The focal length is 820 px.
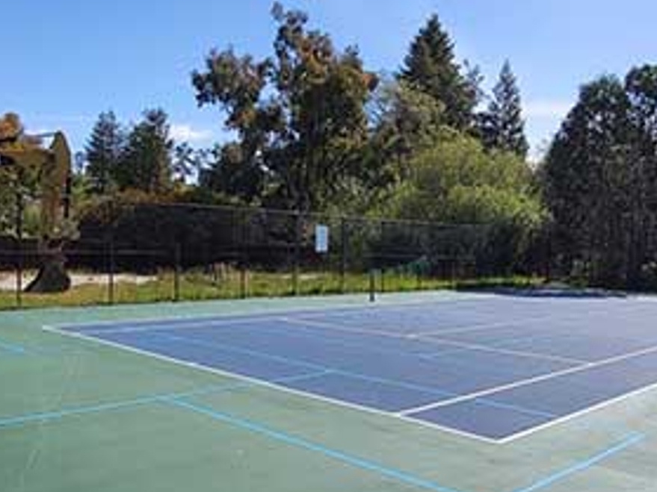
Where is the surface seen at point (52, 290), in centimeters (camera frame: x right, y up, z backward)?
(-671, -108, -2034)

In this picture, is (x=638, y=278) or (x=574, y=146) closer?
(x=638, y=278)

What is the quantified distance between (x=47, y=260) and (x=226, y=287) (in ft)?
16.1

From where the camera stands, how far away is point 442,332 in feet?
46.6

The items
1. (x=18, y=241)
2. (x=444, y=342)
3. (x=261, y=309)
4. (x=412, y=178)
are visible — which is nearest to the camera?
(x=444, y=342)

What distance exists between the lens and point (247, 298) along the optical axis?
2171 centimetres

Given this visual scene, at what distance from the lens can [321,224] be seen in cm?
2726

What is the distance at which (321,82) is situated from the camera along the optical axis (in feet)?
128

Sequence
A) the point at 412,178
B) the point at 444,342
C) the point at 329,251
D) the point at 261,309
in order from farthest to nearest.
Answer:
the point at 412,178 → the point at 329,251 → the point at 261,309 → the point at 444,342

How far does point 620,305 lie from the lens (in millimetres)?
22431

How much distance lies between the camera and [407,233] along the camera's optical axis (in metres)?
28.9

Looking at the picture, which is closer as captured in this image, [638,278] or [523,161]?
[638,278]

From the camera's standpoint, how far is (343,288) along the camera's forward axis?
2487 centimetres

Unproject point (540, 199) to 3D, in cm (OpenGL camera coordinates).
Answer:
(941, 206, -3643)

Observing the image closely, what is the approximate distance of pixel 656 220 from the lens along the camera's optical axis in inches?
1287

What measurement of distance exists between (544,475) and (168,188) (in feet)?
174

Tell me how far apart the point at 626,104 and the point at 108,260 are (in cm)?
2739

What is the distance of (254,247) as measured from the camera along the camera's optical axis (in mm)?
28286

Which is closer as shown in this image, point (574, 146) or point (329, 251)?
point (329, 251)

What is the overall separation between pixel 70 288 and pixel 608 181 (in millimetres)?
22882

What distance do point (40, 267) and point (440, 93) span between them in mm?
46780

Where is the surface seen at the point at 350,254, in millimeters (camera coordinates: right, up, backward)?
(777, -311, -28505)

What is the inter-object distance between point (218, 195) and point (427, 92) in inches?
919
